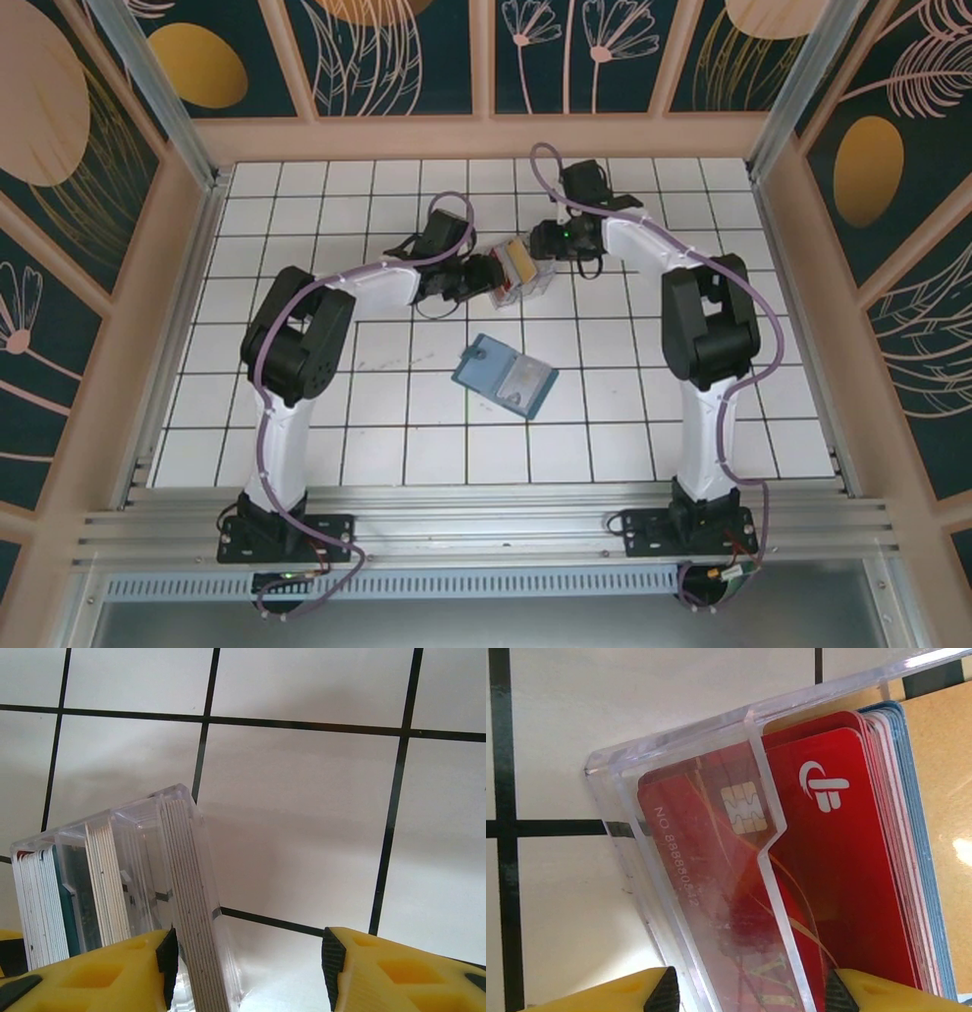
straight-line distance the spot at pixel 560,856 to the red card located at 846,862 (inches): 2.6
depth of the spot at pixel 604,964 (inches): 4.0
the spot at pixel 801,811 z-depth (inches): 3.0
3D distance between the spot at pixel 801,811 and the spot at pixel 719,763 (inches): 0.8
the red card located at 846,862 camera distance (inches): 3.0
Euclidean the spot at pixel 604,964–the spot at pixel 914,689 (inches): 4.0
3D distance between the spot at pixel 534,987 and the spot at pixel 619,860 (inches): 1.4
